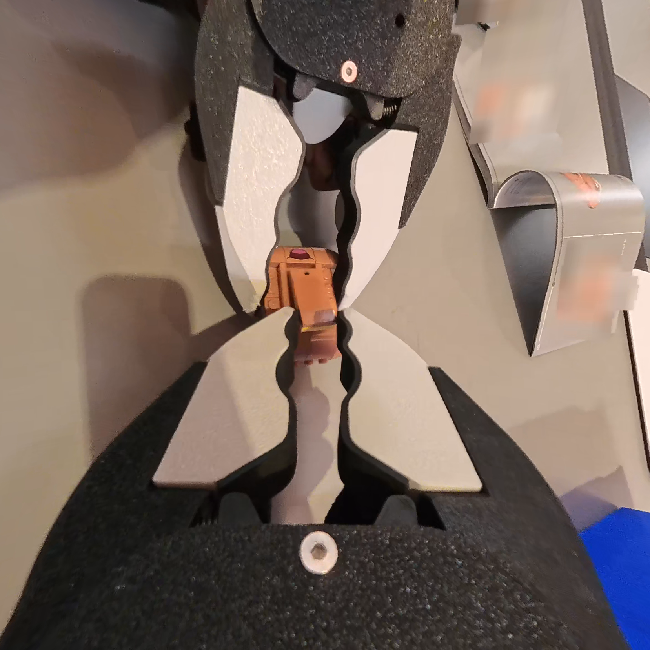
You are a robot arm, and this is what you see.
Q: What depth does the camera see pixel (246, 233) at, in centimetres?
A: Estimated at 13.3 cm.
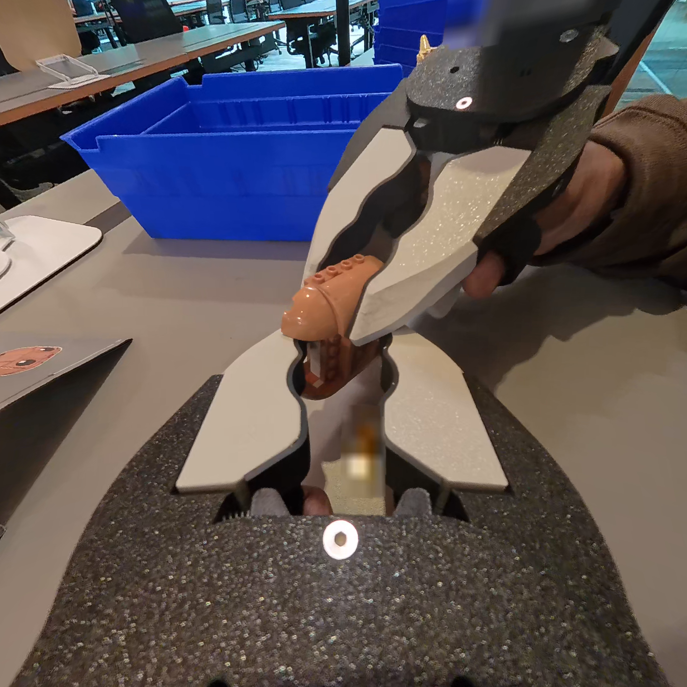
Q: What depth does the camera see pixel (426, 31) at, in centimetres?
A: Estimated at 58.4 cm.
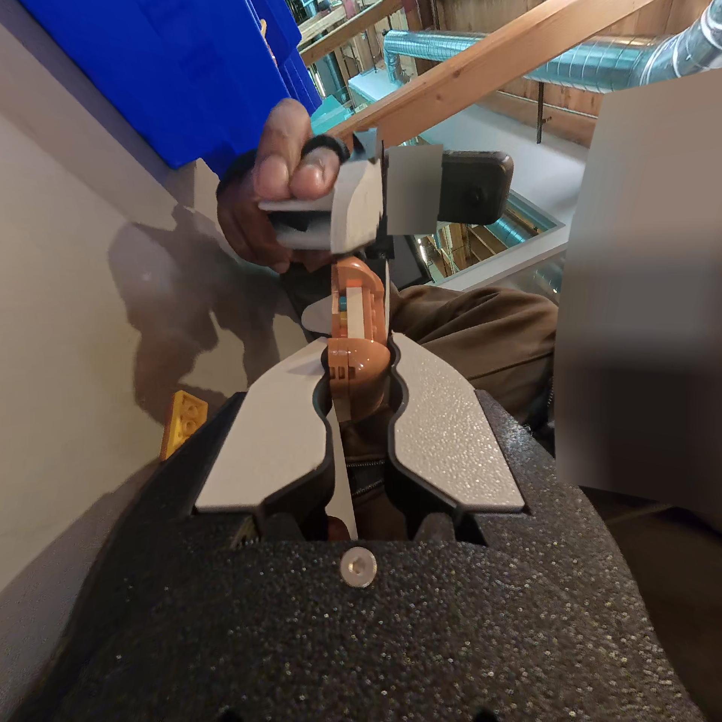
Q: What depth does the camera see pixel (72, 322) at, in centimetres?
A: Estimated at 11.1 cm.
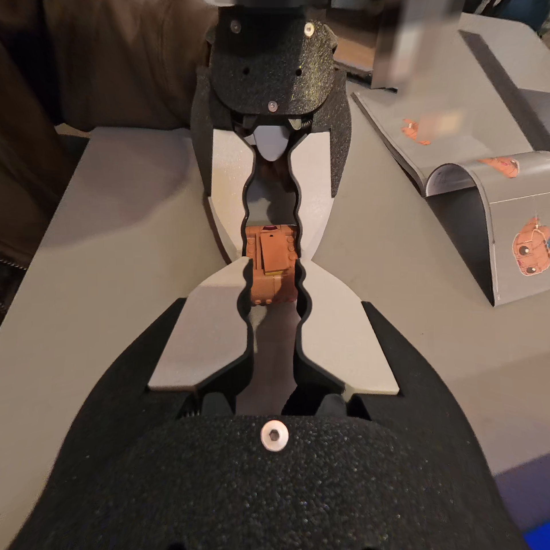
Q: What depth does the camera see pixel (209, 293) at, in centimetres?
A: Estimated at 9.7 cm.
